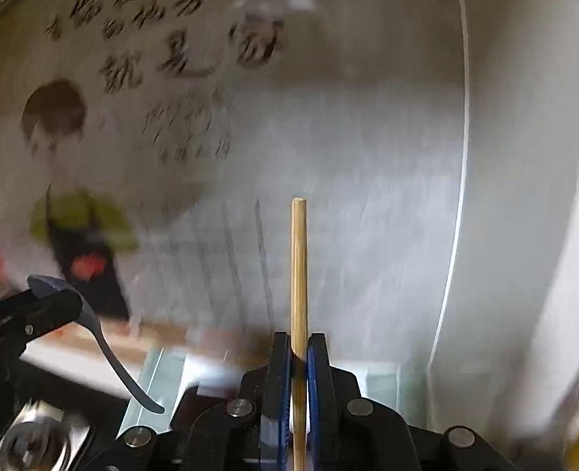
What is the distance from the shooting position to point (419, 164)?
31.2cm

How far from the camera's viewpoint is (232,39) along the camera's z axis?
0.951 feet

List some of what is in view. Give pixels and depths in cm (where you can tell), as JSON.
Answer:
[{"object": "wooden chopstick", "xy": [299, 279]}, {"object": "stove burner", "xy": [44, 435], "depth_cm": 34.3}]

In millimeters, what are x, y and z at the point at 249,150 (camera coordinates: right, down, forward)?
(-42, -90, 340)

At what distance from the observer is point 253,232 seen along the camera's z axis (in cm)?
38.4

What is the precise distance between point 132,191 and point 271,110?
0.209 meters

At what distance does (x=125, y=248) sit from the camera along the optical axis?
43.5 centimetres

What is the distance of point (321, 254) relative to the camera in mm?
379

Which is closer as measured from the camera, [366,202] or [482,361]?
[482,361]

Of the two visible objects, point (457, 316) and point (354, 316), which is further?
point (354, 316)

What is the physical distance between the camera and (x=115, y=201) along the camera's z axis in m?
0.402

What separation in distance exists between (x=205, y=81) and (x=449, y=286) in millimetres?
360

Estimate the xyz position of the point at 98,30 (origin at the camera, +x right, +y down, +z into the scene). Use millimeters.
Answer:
(-236, -257, 299)

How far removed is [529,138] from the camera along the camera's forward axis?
0.531ft

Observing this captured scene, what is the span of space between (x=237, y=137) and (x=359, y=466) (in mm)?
325

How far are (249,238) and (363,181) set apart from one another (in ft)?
0.481

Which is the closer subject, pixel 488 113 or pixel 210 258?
pixel 488 113

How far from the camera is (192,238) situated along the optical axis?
0.403 m
